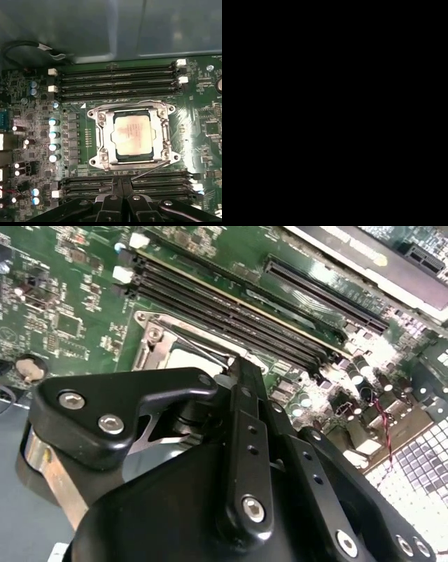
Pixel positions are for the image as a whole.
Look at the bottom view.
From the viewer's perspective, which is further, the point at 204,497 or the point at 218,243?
the point at 218,243

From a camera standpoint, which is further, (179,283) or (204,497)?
(179,283)

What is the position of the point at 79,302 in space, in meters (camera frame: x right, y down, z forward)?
(-0.095, -0.060, 0.183)

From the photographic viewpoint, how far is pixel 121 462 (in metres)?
0.07

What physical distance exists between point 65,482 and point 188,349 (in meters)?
0.14

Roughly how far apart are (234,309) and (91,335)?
0.339 feet

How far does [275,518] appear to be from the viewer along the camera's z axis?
0.234 feet

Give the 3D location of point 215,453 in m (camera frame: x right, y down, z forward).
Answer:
(-0.002, 0.018, 0.084)

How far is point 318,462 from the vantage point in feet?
0.30

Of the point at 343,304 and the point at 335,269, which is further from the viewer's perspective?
the point at 343,304

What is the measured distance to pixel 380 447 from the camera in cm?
22.0

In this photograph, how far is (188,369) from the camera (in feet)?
0.37

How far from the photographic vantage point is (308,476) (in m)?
0.08

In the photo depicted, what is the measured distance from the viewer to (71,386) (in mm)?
77

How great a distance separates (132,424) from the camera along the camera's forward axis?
0.248ft

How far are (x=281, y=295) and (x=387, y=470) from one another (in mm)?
156

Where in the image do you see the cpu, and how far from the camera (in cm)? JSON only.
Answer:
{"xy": [187, 359], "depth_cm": 19.9}

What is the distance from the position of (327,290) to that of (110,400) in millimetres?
145
